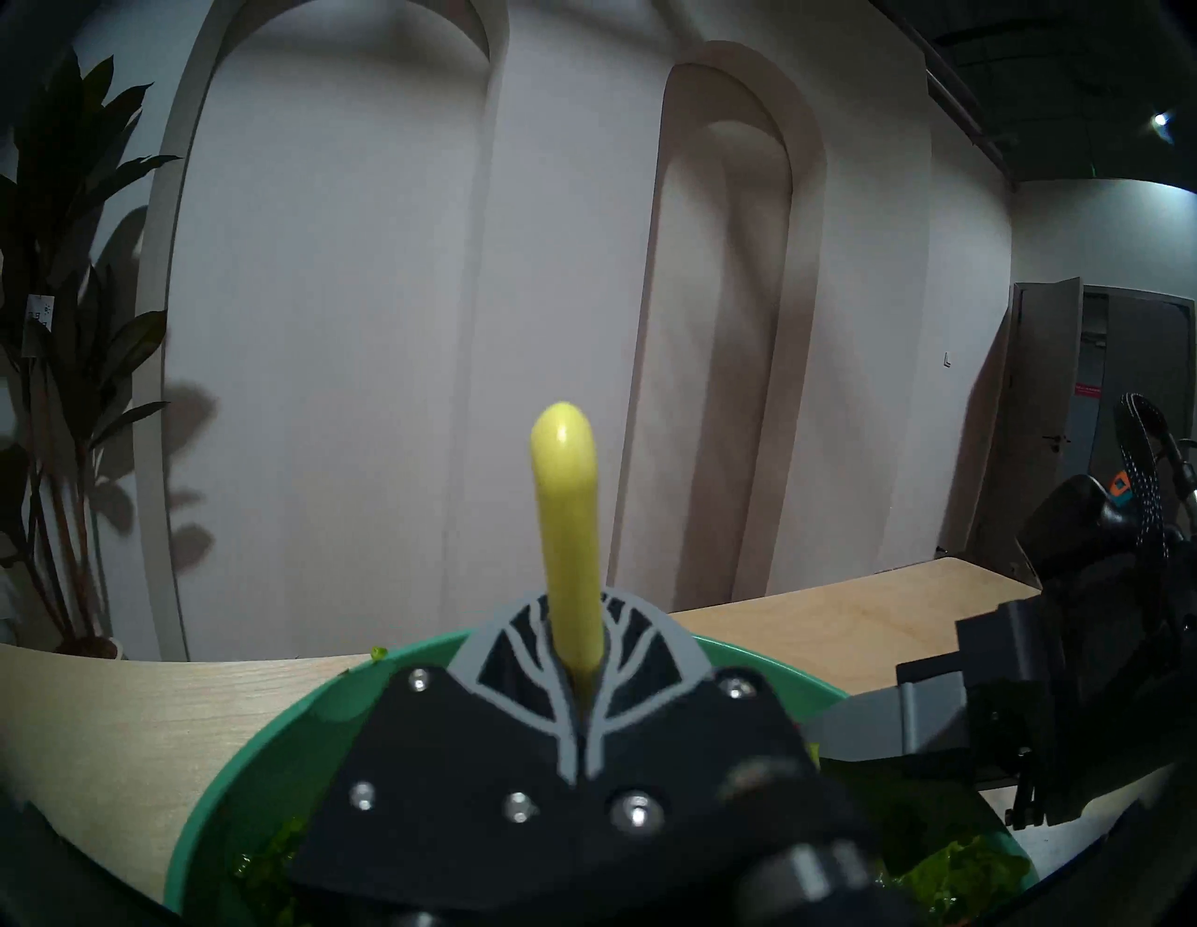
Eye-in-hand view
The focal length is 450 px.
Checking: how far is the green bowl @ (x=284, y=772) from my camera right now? 12.0cm
